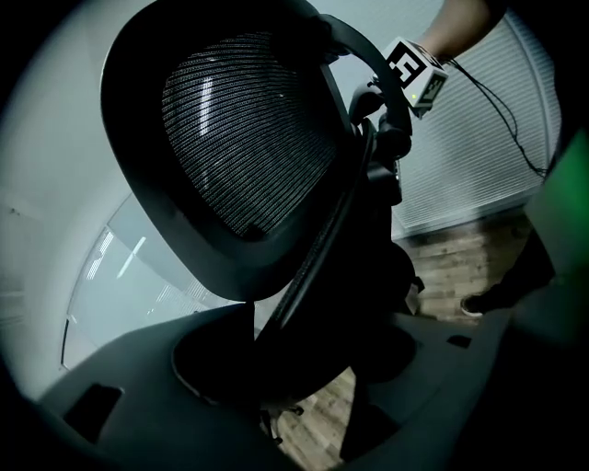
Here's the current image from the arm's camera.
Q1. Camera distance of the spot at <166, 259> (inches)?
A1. 43.3 in

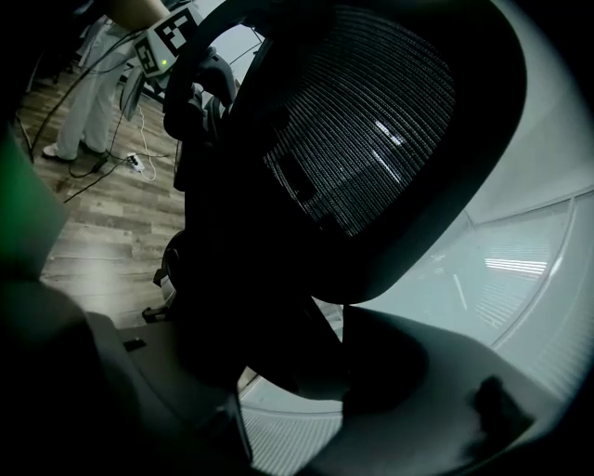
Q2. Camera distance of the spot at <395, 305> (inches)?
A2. 33.0 in

